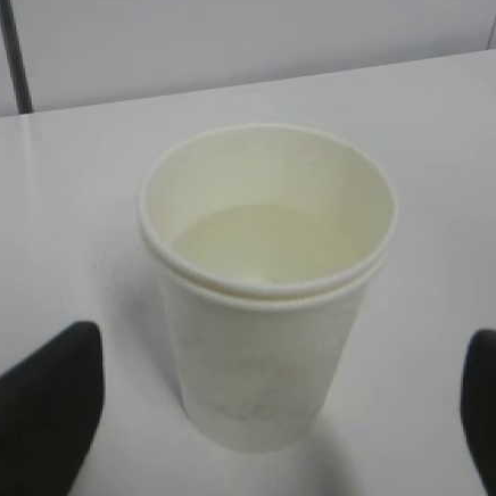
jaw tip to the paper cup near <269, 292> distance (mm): 14
